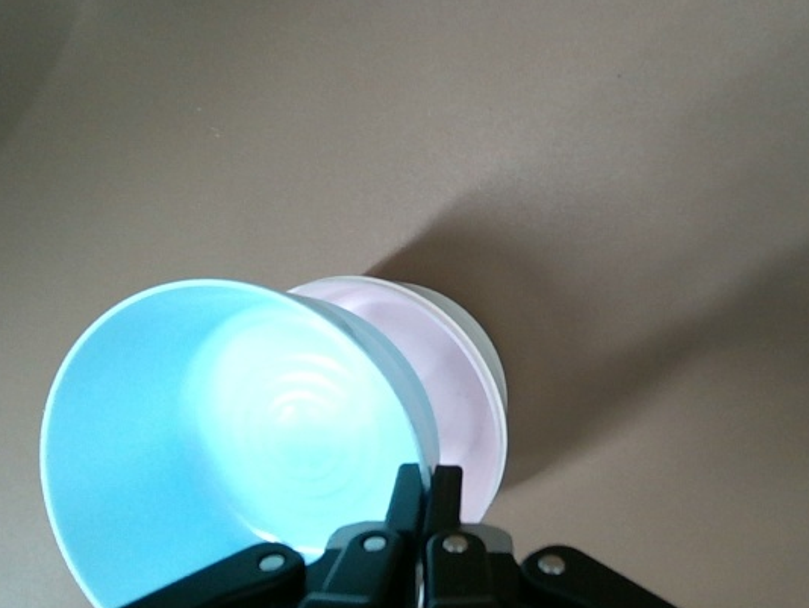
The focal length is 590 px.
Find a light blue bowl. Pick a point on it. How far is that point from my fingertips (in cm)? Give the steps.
Where the fingertips would meet: at (433, 501), depth: about 16.4 cm
Light blue bowl: at (223, 414), depth: about 19.0 cm
Ahead = object depth - fingertip depth = 19.0 - 16.4 = 2.6 cm
Right of the fingertips: about -7.0 cm
Down from the fingertips: about -1.8 cm
Distance = sqrt(ahead^2 + right^2 + down^2) = sqrt(2.6^2 + (-7.0)^2 + (-1.8)^2) = 7.7 cm
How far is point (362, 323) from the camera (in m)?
0.172
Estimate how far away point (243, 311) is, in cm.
18.0
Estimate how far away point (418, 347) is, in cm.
22.6
